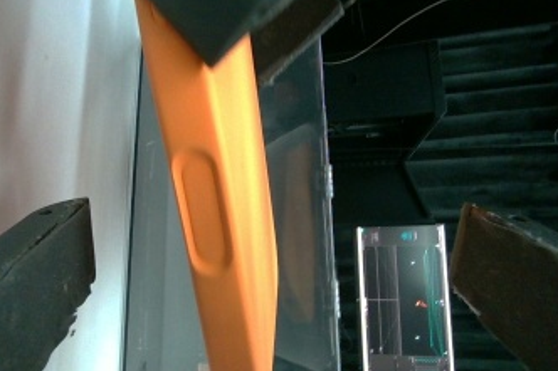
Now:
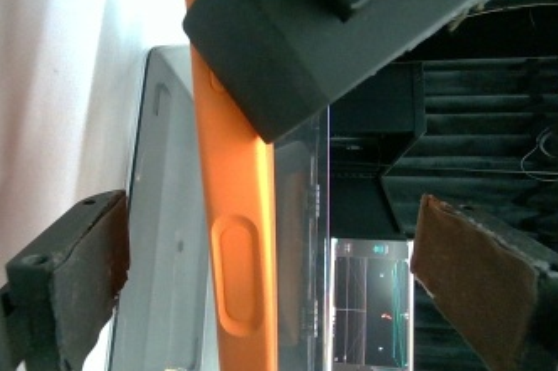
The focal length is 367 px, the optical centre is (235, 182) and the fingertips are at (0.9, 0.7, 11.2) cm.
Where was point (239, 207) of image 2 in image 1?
[195, 140]
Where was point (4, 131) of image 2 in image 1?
out of view
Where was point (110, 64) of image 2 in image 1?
[103, 50]
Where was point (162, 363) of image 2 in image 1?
[189, 355]
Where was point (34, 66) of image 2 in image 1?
[24, 52]
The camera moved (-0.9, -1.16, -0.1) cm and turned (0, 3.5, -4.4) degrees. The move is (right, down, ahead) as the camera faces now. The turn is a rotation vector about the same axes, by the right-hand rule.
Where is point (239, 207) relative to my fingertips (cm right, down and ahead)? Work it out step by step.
Same point in image 1: (195, 140)
Lens distortion: small
Corrected for the turn = (195, 140) rotated by (0, -3.5, 4.4) degrees = (176, 136)
Parallax in y = 136 - 207 = -71 px
Pixels from centre = 136 - 182 = -46 px
Depth = (focal length · move down - pixels from centre · move ahead) / parallax = (367 · (-1.16) - (-46) · (-0.1)) / (-71) = (-425.72 - 4.6) / (-71) = -430.32 / (-71) = 6.1 cm
Right of the camera = (x - centre x) · depth / focal length = (239 - 235) · 6.1 / 367 = 0.1 cm
Down from the camera = (y - centre y) · depth / focal length = (207 - 182) · 6.1 / 367 = 0.4 cm
From the fingertips = (right, down, depth) - fingertips = (0.1, 0.4, 6.1) - (0.9, 0.7, 11.2) = (-0.8, -0.3, -5.1) cm
Between the fingers? no
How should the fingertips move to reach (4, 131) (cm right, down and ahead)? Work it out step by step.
Same point in image 1: out of view, so can't triangulate
Depth ≈ 10.9 cm
Right of the camera = (x - centre x) · depth / focal length = (4 - 235) · 10.9 / 367 = -6.9 cm
Down from the camera = (y - centre y) · depth / focal length = (131 - 182) · 10.9 / 367 = -1.5 cm
From the fingertips = (right, down, depth) - fingertips = (-6.9, -1.5, 10.9) - (0.9, 0.7, 11.2) = (-7.8, -2.2, -0.3) cm
Between the fingers? no
